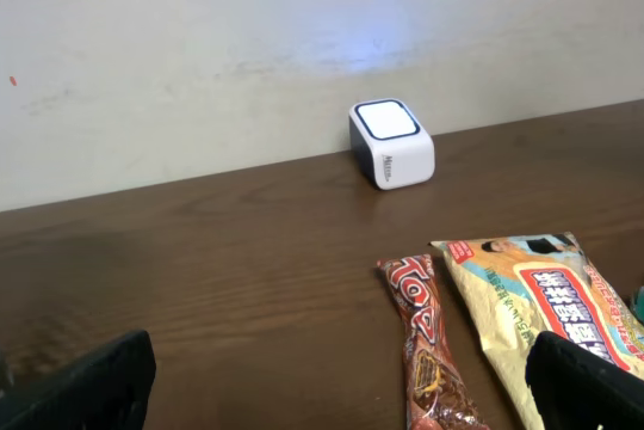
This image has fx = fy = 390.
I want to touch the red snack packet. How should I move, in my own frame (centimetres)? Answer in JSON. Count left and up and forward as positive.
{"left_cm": -6.4, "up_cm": -13.6, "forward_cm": 8.8}
